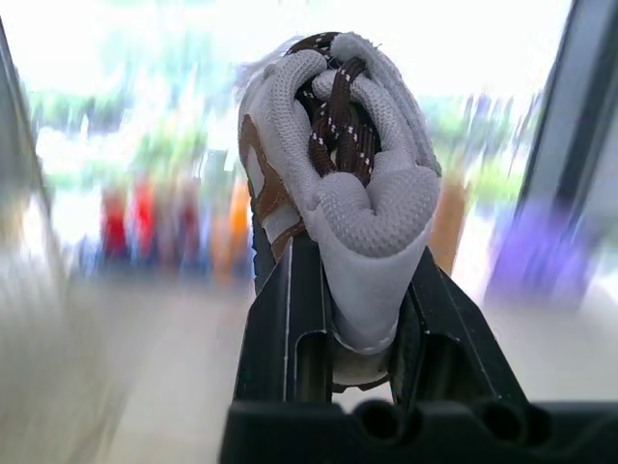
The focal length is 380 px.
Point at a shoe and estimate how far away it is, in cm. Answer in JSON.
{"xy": [338, 159], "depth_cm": 8.1}
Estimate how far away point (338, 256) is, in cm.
6.3
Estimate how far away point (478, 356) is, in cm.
5.9
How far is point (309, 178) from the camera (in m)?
0.08
